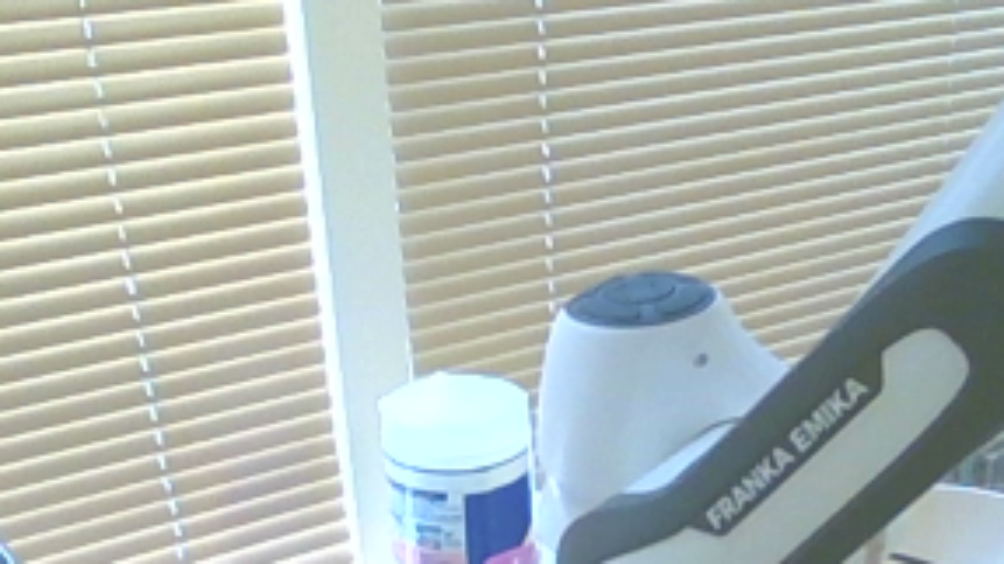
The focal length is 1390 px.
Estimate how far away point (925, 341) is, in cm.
44.7
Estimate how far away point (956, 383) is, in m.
0.446
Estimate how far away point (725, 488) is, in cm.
50.4
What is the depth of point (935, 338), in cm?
44.5
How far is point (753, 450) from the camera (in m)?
0.493
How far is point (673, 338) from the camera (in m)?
0.605
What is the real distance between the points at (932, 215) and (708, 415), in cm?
17.5
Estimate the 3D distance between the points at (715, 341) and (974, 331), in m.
0.184
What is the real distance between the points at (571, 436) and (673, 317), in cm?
7.2
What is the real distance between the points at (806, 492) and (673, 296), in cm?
17.0
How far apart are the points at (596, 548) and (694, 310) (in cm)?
13.0
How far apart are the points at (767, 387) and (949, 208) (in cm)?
16.6
